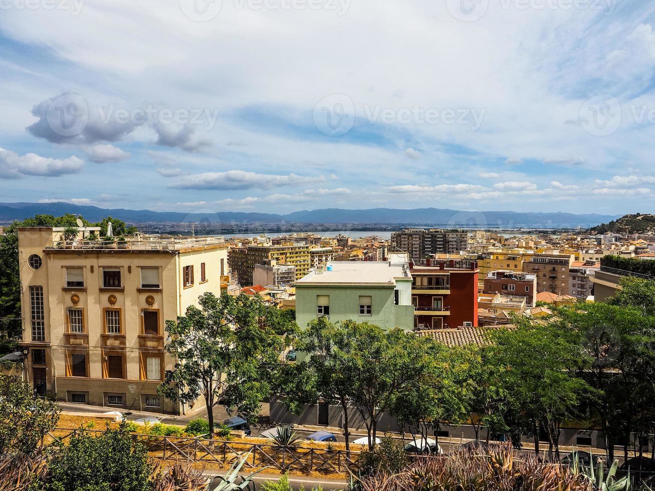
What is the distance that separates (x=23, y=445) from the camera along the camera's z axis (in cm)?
1130

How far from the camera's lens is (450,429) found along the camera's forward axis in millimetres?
24125

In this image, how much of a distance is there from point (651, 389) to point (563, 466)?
6.62 metres

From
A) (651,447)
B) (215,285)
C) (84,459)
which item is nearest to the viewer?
(84,459)

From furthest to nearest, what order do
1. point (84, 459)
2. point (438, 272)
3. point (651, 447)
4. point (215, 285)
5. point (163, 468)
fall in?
1. point (438, 272)
2. point (215, 285)
3. point (651, 447)
4. point (163, 468)
5. point (84, 459)

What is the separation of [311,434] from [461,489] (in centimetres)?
1398

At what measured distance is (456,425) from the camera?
56.1ft

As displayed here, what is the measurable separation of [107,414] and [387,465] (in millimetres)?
15119

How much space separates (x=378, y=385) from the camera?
51.4 ft

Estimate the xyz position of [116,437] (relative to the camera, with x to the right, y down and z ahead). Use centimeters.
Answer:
(-470, 426, 1016)

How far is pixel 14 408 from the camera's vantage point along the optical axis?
11.8 metres

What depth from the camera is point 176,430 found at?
64.7ft

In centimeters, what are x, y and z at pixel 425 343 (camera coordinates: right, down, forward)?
(357, 360, 1669)

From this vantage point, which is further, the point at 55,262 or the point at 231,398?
the point at 55,262

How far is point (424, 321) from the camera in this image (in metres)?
40.4

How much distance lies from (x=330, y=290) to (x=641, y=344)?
1488 cm

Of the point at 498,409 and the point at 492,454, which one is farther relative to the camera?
the point at 498,409

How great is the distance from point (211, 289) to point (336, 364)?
64.1 feet

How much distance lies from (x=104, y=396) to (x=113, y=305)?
5811mm

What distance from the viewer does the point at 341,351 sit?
15.7m

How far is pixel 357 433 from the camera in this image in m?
24.2

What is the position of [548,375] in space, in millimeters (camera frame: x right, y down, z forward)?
(7682, 4503, 15875)

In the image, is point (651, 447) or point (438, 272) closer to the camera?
point (651, 447)
